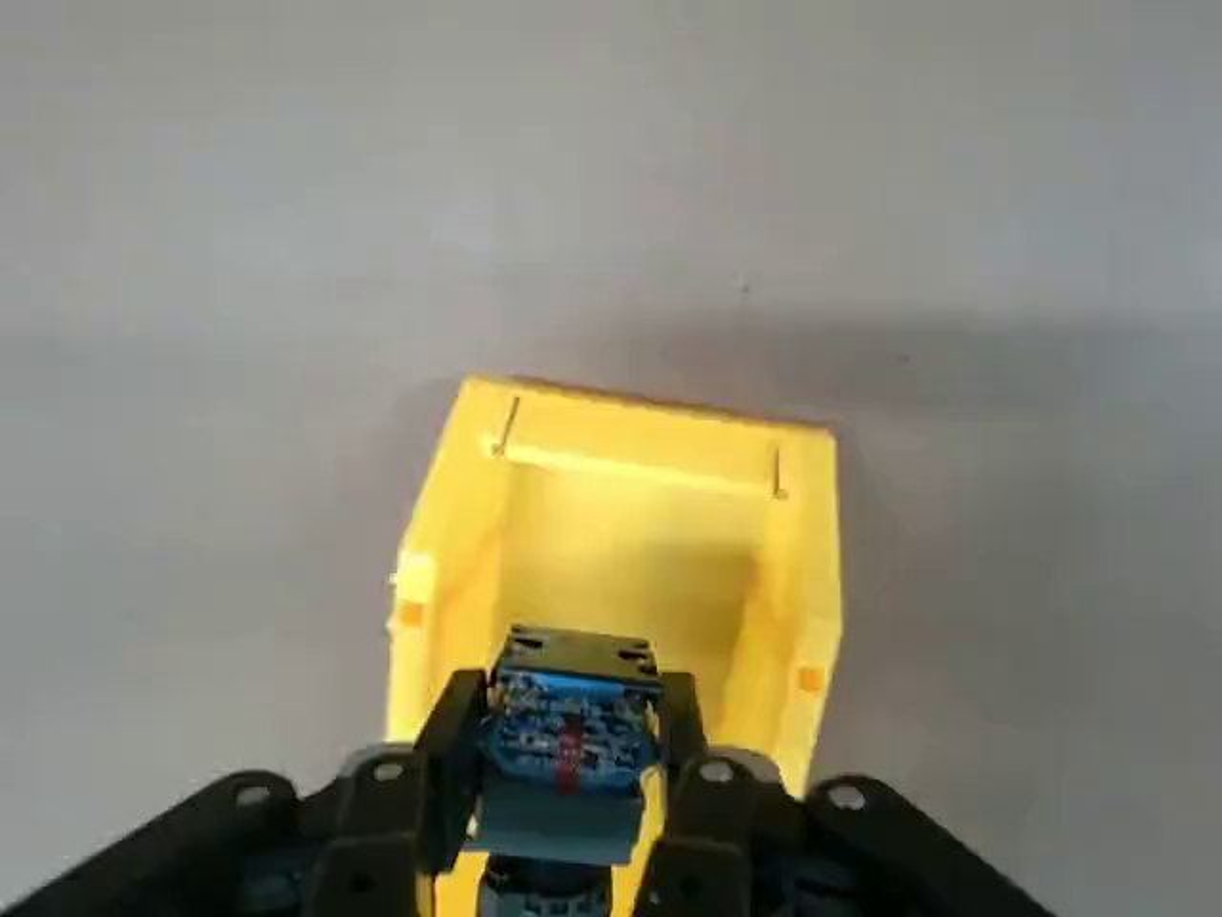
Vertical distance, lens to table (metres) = 0.233
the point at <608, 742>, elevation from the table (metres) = 0.103
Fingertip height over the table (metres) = 0.094
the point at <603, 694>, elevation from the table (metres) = 0.096
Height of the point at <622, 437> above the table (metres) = 0.030
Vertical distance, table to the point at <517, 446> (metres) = 0.040
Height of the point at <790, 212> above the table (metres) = 0.000
